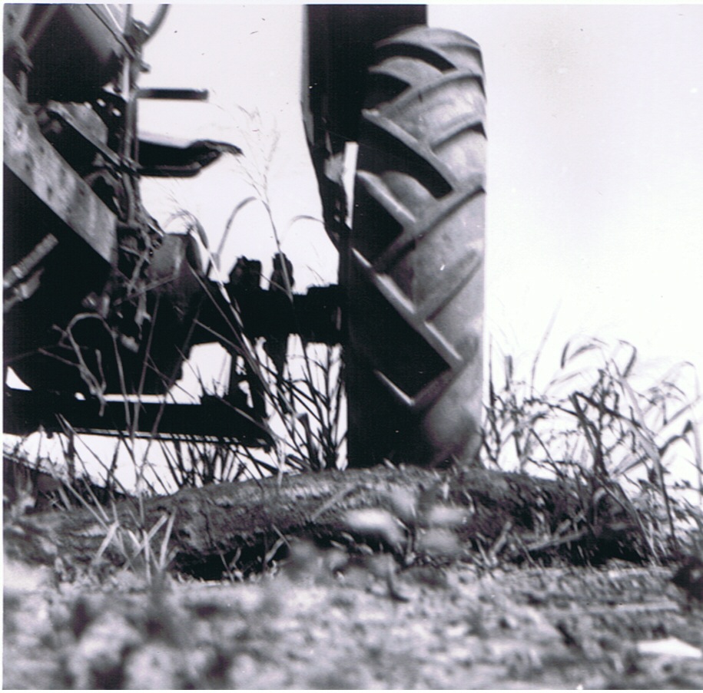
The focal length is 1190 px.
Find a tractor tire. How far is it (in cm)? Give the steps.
Location: (417, 254)
Edges: (408, 463), (423, 27)
Size in the image = √((423 - 408)² + (463 - 27)²) = 436 px
Real size ≈ 124.0 cm
Distance from the camera = focal length × real size / size in the image = 1190 × 124.0 / 436 = 338.4 cm
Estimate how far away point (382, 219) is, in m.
3.395
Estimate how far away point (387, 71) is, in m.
3.631
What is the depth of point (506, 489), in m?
3.027
